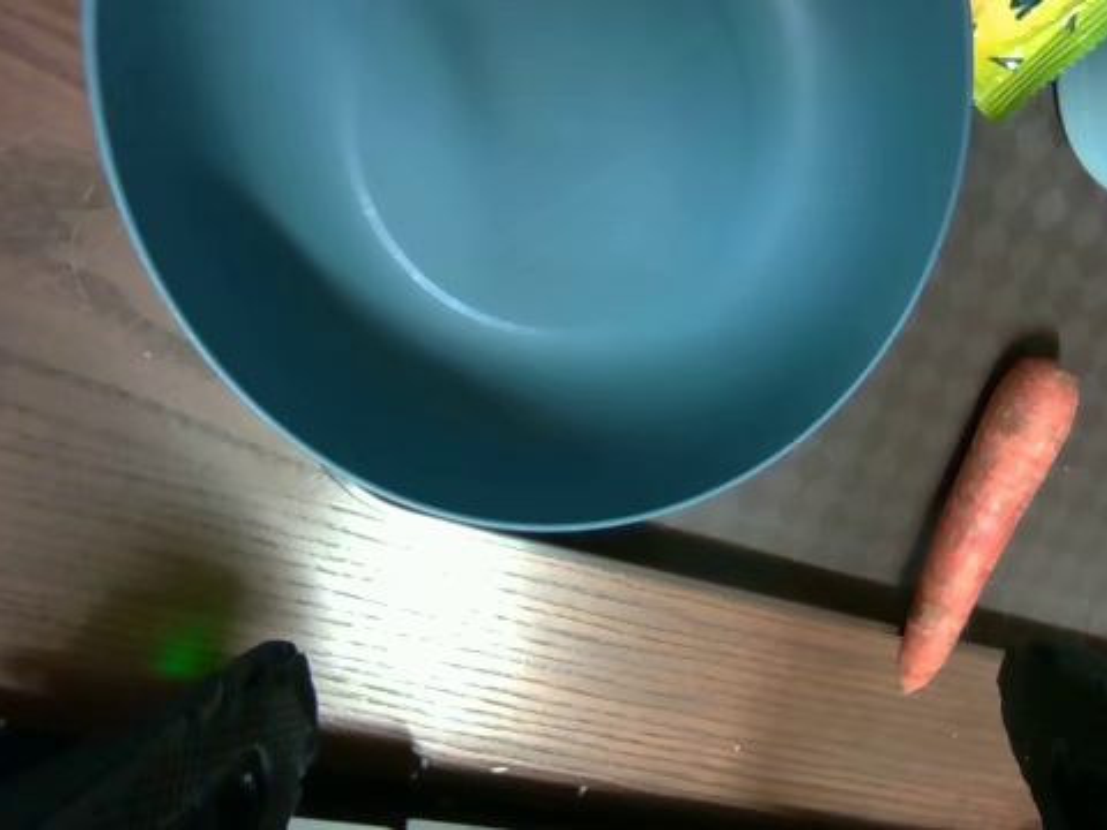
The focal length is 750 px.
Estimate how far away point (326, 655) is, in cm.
26.7
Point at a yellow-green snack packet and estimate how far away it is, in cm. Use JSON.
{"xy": [1038, 35], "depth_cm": 20.3}
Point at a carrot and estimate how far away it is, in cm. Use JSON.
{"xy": [1027, 418], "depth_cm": 26.0}
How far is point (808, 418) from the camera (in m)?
0.219
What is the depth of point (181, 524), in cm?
24.0
